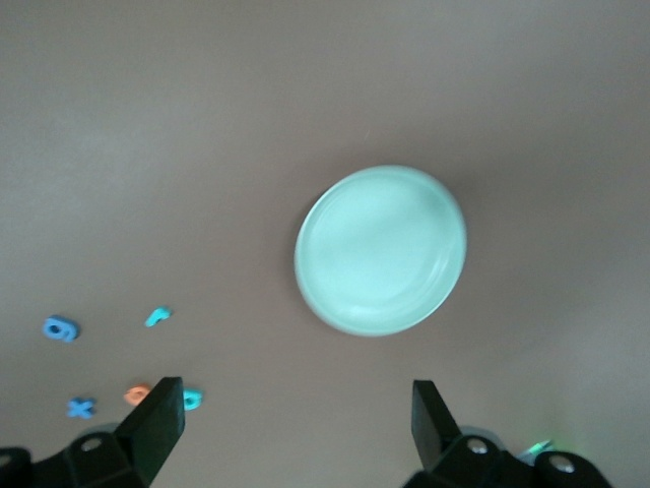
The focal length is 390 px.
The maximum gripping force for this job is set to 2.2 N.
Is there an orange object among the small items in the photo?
Yes, there is one.

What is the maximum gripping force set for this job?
The maximum gripping force is set to 2.2 N.

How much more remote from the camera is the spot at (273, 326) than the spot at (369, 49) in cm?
7.3 cm more distance.

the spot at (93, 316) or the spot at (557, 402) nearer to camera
Closer: the spot at (93, 316)

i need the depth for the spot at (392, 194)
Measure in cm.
About 45.0 cm from the camera.

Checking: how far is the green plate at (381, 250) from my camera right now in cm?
The depth is 46.9 cm.

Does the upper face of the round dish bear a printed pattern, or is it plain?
The upper face of the dish is plain, with no printed pattern.

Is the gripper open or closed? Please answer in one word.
Open

